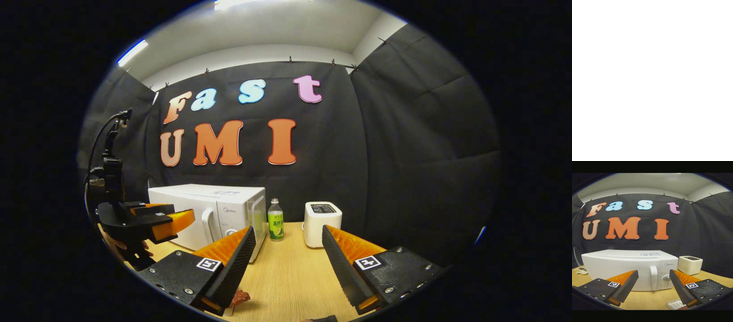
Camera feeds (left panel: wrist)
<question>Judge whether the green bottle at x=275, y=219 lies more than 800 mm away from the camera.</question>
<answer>No.</answer>
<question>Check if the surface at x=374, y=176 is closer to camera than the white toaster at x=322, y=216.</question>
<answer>No.</answer>
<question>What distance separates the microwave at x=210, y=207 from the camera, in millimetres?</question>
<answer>320 mm.</answer>
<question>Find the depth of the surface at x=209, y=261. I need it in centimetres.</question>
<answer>6.3 cm.</answer>
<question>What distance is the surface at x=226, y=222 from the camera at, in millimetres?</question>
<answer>314 mm.</answer>
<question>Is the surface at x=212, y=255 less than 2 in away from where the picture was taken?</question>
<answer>No.</answer>
